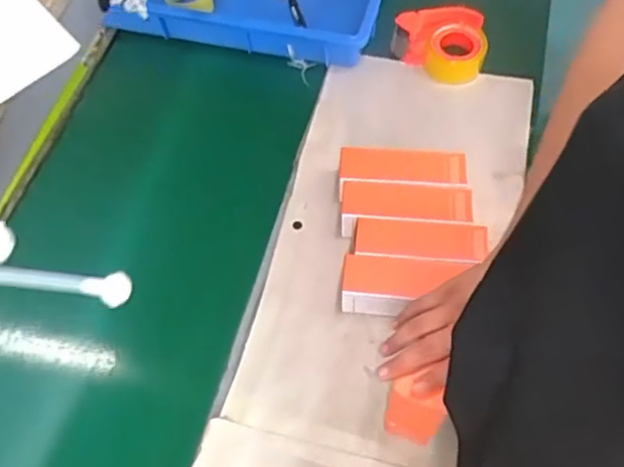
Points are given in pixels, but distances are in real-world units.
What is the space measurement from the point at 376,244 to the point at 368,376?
17.2cm

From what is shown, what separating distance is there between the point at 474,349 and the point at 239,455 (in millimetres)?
401

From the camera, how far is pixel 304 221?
88.0cm

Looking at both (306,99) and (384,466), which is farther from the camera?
(306,99)

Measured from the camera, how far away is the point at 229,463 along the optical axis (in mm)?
714

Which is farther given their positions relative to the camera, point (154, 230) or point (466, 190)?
point (154, 230)

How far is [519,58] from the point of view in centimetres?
114.8

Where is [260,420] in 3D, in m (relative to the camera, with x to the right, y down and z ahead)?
(-0.063, 0.230, 0.740)

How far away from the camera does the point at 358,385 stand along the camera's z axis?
767 millimetres

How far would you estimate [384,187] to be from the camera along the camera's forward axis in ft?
2.728

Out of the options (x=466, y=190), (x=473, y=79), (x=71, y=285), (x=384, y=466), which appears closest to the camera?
(x=71, y=285)

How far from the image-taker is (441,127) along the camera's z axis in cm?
97.0

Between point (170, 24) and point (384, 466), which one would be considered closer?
point (384, 466)

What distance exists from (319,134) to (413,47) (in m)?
0.227

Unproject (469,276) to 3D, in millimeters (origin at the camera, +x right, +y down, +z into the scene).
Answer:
(162, 44, 622)

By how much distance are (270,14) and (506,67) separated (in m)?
0.464

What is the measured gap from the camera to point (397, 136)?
37.65 inches

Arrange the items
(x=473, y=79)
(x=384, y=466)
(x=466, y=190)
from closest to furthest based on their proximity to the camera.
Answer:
(x=384, y=466) < (x=466, y=190) < (x=473, y=79)

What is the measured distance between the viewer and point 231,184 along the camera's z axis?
1.058m

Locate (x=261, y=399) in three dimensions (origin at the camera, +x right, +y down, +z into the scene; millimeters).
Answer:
(-63, 207, 750)

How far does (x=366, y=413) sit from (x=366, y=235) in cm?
22.8

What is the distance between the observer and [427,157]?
84.0 centimetres

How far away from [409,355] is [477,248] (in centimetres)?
24.4
